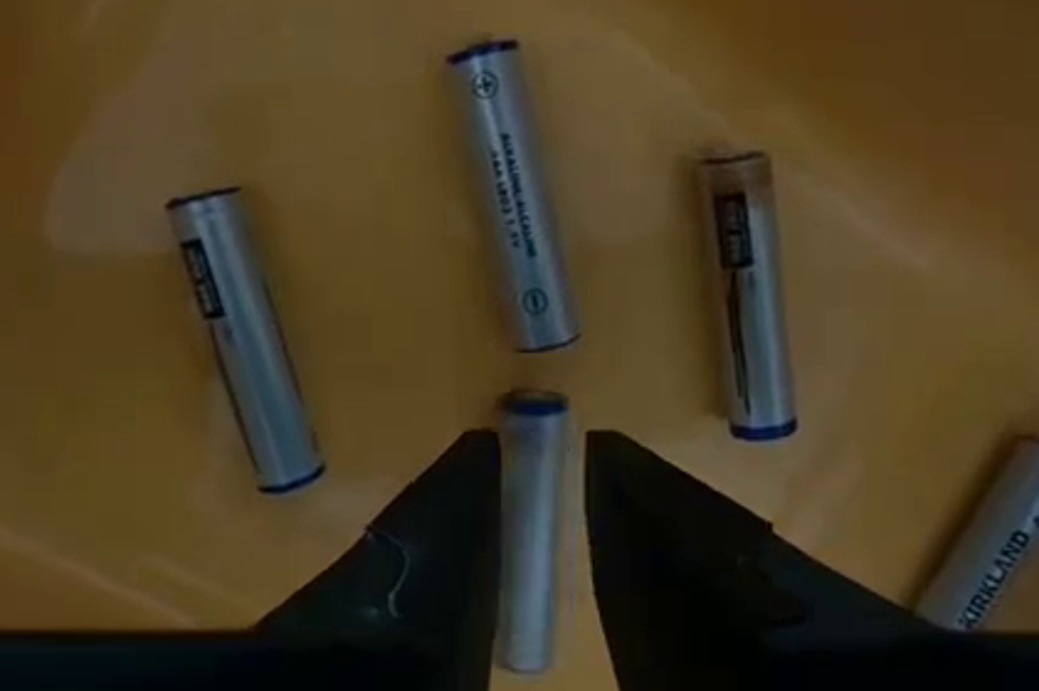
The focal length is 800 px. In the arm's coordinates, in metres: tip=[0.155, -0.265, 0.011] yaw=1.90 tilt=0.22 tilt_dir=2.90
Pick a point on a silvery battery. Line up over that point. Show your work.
Silvery battery: at (529, 460)
Going straight down, the gripper lands at: (512, 430)
Gap right in the picture ≈ 0.003 m
Gap up in the picture ≈ -0.005 m
Picture right, in the arm's axes = (cos(yaw), sin(yaw)) = (cos(1.90), sin(1.90)) = (-0.323, 0.946)
Picture up, in the arm's axes = (-sin(yaw), cos(yaw)) = (-0.946, -0.323)
Move = gap right × picture right + gap up × picture up = 0.003 × (-0.323, 0.946) + (-0.005) × (-0.946, -0.323) = (0.004, 0.004) m
Target = tip + move = (0.155, -0.265) + (0.004, 0.004) = (0.159, -0.261) m
Length of the move = √(0.004² + 0.004²) = 0.006 m
Already lined up (within 0.02 m)? 0.006 < 0.02, so yes
